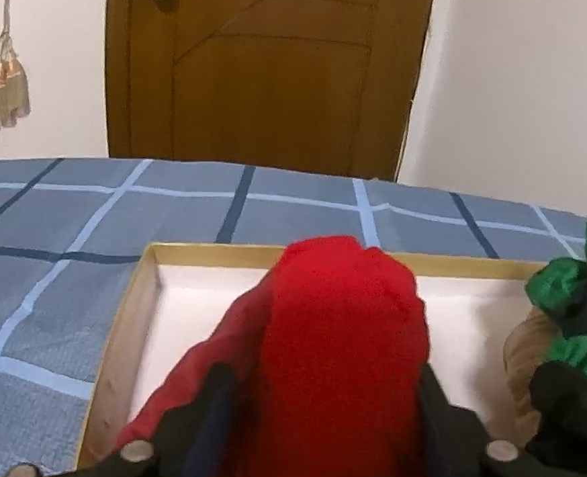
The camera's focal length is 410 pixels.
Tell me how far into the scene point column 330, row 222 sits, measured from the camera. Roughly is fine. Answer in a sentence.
The camera is 0.32 metres from point column 330, row 222.

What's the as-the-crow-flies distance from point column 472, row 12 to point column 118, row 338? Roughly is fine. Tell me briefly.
Looks like 1.23 metres.

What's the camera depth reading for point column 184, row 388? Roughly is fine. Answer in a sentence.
The depth is 0.13 metres.

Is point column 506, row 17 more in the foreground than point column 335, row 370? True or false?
false

